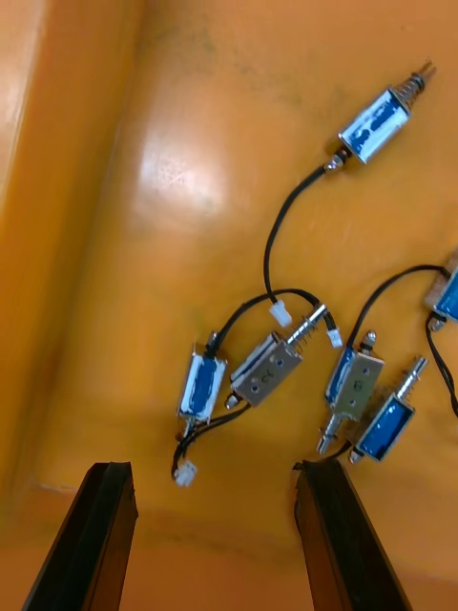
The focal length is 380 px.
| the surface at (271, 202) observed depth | 16.1 cm. |
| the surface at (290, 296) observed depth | 16.8 cm. |
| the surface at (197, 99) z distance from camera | 15.2 cm. |
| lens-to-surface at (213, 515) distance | 18.4 cm. |
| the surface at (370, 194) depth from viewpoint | 16.3 cm. |
